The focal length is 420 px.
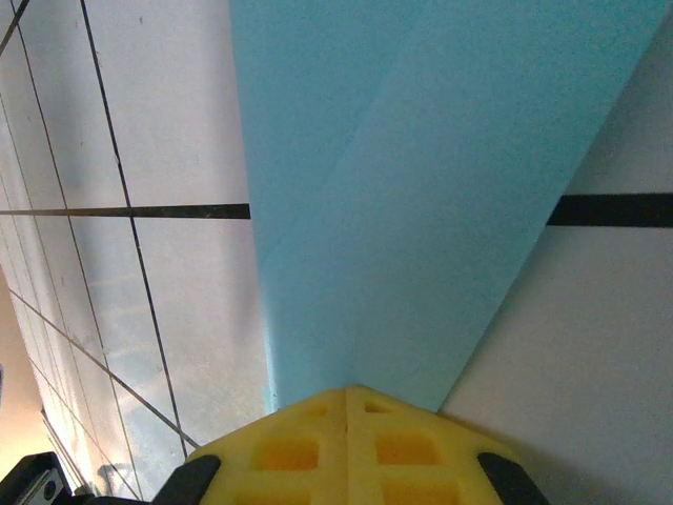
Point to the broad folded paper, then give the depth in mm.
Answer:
[421, 190], 68 mm

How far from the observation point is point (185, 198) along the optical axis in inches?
5.04

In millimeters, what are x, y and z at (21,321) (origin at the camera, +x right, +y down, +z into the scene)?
(-404, 83, 528)

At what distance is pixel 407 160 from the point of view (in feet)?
0.22

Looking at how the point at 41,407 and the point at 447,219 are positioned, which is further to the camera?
the point at 41,407

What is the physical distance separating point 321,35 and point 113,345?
8.74 inches

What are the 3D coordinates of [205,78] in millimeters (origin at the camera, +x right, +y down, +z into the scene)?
(-33, -45, 105)

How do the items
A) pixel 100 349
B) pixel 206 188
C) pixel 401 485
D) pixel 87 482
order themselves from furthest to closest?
pixel 87 482 → pixel 100 349 → pixel 206 188 → pixel 401 485

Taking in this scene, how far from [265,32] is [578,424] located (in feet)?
0.29

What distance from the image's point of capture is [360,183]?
0.249ft

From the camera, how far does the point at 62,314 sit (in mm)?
319

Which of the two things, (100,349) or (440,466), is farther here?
(100,349)

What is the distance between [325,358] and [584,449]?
53mm

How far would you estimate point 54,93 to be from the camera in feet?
0.65

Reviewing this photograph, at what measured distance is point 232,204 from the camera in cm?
11.0

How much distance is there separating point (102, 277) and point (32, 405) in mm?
582

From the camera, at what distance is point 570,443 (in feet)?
0.20

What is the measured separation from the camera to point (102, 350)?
255 mm
